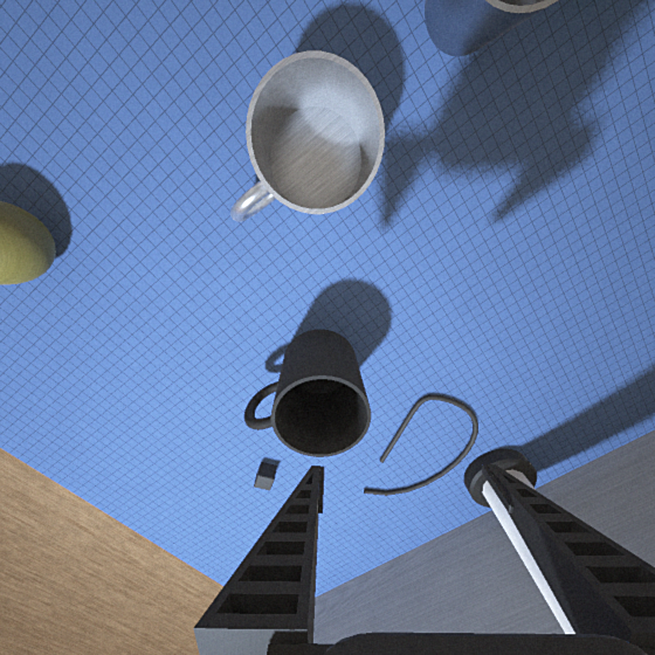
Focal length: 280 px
Find the depth of the mug @ x=311, y=136. (Unit: centimetres)

23.6 cm

closest to cam between point x=35, y=435 and point x=460, y=242?

point x=460, y=242

The cube @ x=266, y=476 nearer to the lens than point x=235, y=90? Yes or no?

no

Need depth of point x=33, y=345 from the camera. (Unit: centimetres)

29.9 cm

Tell me the distance between the camera and point x=423, y=254. (Unit: centimetres)

28.0 cm

Tell me the distance between the camera and point x=454, y=373. (Unit: centimetres)

33.2 cm

Say how far the mug @ x=311, y=136 is from the cube @ x=266, y=476. (Unit: centimetres)

36.9 cm

